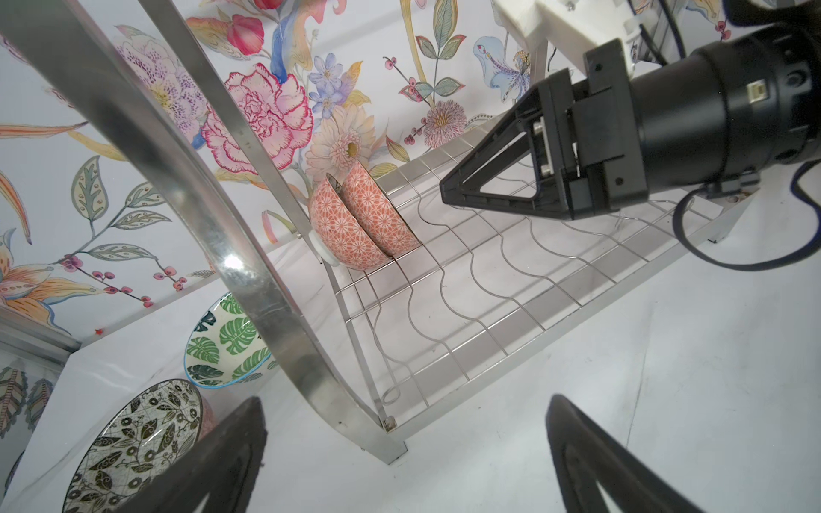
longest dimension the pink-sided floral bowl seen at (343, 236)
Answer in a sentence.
In the real world, the longest dimension of the pink-sided floral bowl seen at (343, 236) is about 0.093 m.

